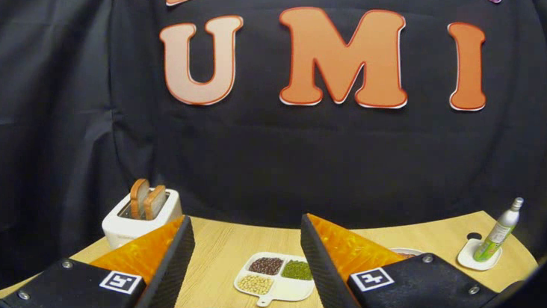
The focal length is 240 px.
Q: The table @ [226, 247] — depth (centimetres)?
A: 59.1 centimetres
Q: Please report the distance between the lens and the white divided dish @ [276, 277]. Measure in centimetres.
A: 46.2 centimetres
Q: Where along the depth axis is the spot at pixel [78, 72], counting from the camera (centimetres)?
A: 60.2 centimetres
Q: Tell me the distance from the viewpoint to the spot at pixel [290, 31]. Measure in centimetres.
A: 60.2 centimetres
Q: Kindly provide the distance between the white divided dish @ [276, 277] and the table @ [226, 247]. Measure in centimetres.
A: 18.4 centimetres
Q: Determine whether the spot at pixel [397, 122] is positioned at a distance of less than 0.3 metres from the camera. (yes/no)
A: No
